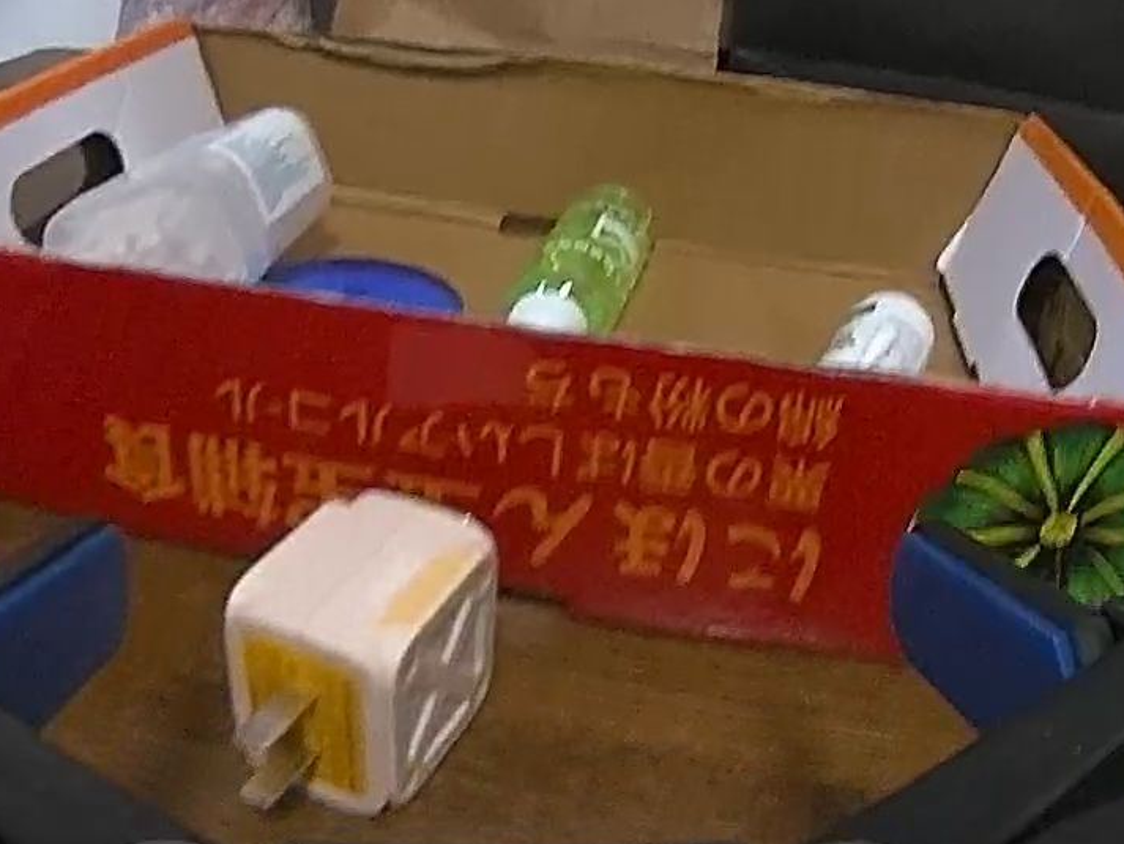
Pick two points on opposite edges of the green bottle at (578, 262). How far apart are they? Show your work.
Actual size ≈ 3.3 cm
Edges: (540, 243), (633, 289)
Size in pixels = √((633 - 540)² + (289 - 243)²) = 104 px
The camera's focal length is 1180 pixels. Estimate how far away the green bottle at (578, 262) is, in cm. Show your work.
Distance = focal length · actual size / size in pixels = 1180 · 3.3 / 104 = 37.4 cm
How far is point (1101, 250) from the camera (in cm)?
30.2
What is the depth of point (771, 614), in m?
0.23
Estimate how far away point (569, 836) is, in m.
0.19
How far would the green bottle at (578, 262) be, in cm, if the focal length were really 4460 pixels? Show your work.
Distance = focal length · actual size / size in pixels = 4460 · 3.3 / 104 = 141.5 cm
